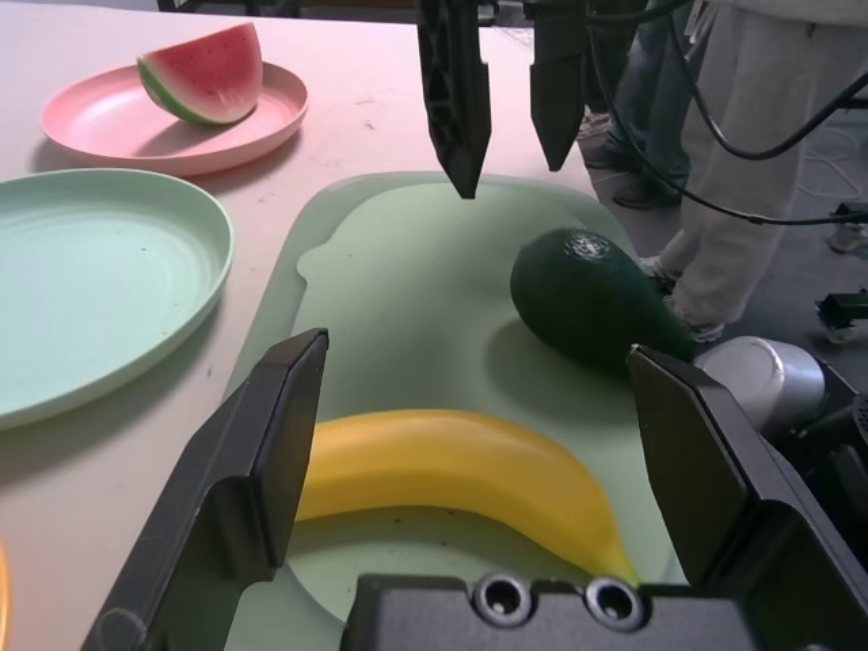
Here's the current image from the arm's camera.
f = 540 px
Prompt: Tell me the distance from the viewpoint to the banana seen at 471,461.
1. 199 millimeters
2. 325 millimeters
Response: 1. 199 millimeters

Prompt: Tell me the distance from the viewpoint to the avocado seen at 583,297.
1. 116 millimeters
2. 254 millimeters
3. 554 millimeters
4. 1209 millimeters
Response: 2. 254 millimeters

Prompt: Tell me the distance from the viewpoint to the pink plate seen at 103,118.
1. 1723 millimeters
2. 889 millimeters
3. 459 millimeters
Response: 3. 459 millimeters

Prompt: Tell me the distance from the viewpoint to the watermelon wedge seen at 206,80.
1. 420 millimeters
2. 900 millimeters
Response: 1. 420 millimeters

